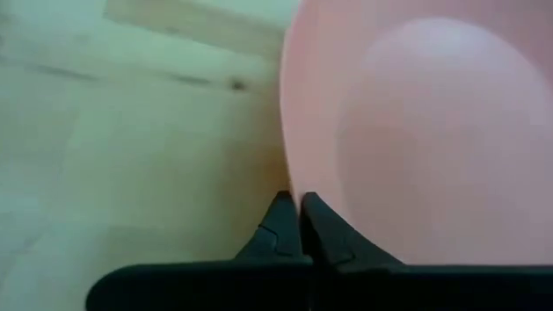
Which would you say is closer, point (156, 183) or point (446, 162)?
point (156, 183)

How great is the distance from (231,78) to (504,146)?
0.498 feet

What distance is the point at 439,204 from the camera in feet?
0.457

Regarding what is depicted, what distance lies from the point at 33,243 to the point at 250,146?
92 millimetres

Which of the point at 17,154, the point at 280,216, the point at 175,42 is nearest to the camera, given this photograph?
the point at 280,216

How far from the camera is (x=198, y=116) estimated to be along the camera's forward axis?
13.0 cm

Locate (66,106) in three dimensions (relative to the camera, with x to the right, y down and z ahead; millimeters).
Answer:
(-88, -20, 119)

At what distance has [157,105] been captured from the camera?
12.7cm

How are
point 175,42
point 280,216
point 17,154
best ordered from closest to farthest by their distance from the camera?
1. point 280,216
2. point 17,154
3. point 175,42

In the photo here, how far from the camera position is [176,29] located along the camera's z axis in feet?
0.445

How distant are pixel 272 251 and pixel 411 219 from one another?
9.8 centimetres

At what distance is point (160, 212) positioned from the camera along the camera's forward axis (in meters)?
0.119

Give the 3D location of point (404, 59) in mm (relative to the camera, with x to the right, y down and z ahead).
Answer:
(69, -52, 153)

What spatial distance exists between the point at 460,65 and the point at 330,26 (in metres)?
0.082

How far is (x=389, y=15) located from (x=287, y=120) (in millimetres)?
88

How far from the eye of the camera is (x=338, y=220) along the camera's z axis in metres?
0.080

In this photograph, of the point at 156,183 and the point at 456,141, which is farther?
the point at 456,141

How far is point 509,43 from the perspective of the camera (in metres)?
0.169

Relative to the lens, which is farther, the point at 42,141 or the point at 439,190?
the point at 439,190

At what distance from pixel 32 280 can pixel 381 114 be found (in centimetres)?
16.4

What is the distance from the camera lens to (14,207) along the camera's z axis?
0.108 meters

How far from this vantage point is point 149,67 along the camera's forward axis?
0.130 metres

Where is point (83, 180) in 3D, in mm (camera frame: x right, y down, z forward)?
(-79, 10, 115)
